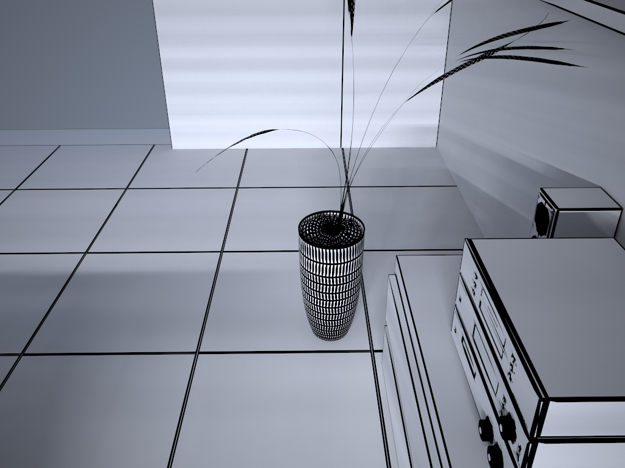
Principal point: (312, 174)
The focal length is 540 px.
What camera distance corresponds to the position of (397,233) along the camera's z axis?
2522 millimetres

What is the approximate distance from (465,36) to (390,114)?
2.33 feet

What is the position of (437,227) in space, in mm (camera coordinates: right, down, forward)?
(595, 254, 2563)

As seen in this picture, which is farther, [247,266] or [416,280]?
[247,266]

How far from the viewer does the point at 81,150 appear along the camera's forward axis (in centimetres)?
339

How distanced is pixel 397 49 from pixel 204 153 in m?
1.33

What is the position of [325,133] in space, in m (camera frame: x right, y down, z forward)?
(0.08, -0.26, 3.36)

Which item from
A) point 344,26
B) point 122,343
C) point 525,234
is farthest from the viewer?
point 344,26

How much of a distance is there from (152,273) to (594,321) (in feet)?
5.78

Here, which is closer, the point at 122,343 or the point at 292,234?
the point at 122,343

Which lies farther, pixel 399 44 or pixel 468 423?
pixel 399 44

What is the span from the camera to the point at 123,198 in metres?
2.82

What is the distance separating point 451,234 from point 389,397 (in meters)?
1.08

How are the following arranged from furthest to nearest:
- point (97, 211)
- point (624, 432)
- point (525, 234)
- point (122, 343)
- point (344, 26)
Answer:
point (344, 26)
point (97, 211)
point (525, 234)
point (122, 343)
point (624, 432)

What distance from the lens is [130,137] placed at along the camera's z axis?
3.58 meters

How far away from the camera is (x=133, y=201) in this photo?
280 cm

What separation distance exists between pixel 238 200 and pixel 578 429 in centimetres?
215

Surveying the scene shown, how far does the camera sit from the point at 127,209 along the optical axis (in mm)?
2722

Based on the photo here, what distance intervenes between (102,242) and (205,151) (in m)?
1.05

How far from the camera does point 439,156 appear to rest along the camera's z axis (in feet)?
10.8

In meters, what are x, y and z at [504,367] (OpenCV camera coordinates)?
(0.34, 0.34, 0.94)

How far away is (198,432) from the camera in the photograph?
1574 mm

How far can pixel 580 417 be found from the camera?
0.81 m
